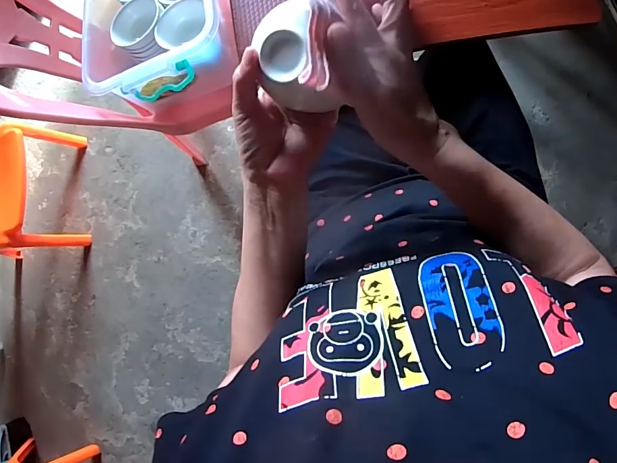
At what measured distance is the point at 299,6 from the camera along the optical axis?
0.923ft

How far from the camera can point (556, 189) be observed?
100.4 centimetres

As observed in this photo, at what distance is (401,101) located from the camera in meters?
0.28

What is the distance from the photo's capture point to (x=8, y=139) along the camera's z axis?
2.949ft

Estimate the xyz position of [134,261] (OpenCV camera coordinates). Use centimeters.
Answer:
(-51.7, 9.7, 115.9)

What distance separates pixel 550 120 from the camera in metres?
1.01

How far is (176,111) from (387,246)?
18.04 inches

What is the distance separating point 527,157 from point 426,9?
0.26 metres

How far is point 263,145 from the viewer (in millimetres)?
332

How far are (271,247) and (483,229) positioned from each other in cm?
18.6

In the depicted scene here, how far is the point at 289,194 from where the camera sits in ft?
1.16

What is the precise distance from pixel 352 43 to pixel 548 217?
224 millimetres

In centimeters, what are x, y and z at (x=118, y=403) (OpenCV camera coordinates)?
(-61.6, 55.7, 115.1)

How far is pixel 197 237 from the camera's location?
114.0 centimetres

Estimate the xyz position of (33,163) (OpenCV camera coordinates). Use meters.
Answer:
(-1.007, -0.210, 1.247)

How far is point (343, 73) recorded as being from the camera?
0.27 m
